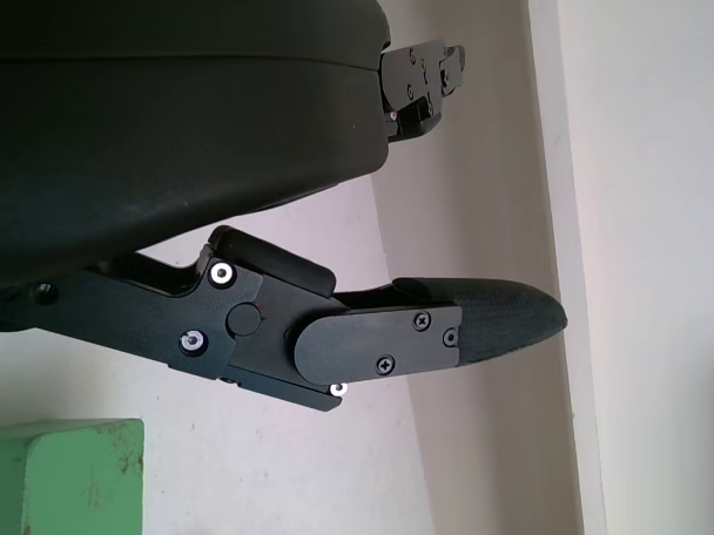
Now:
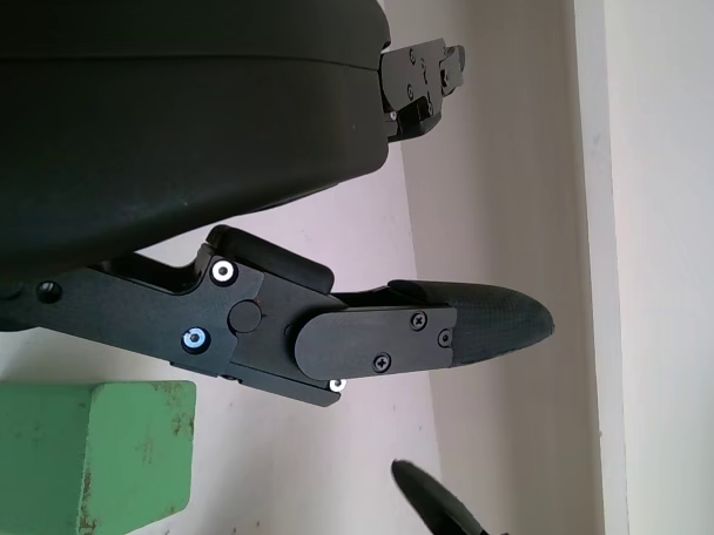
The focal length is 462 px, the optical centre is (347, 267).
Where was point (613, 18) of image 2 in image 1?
[568, 15]
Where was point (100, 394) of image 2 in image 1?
[37, 447]
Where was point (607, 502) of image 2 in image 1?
[580, 487]
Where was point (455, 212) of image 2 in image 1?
[423, 211]
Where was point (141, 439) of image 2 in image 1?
[85, 484]
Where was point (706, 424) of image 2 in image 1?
[670, 407]
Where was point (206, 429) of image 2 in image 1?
[168, 453]
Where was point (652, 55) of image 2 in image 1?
[607, 52]
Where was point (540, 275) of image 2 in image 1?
[508, 270]
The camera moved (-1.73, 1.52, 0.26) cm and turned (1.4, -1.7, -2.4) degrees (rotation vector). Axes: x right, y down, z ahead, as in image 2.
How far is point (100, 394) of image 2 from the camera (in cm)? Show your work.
In image 1: (37, 447)
Lens distortion: small
With the camera's turn undone = (37, 447) rotated by (-1.4, 1.7, 2.4) degrees = (46, 444)
Disparity in x = 46 - 100 = -54 px
Pixels from centre = 46 - 347 = -301 px
Depth = (focal length * move right - pixels from centre * move ahead) / disparity = (462 * (-1.73) - (-301) * 0.26) / (-54) = (-799.26 - (-78.26)) / (-54) = -721 / (-54) = 13.4 cm
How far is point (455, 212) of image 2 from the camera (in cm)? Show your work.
In image 1: (423, 211)
Lens distortion: small
With the camera's turn undone = (423, 211) rotated by (-1.4, 1.7, 2.4) degrees = (439, 226)
Disparity in x = 439 - 455 = -16 px
Pixels from centre = 439 - 347 = 92 px
Depth = (focal length * move right - pixels from centre * move ahead) / disparity = (462 * (-1.73) - 92 * 0.26) / (-16) = (-799.26 - 23.92) / (-16) = -823.18 / (-16) = 51.4 cm
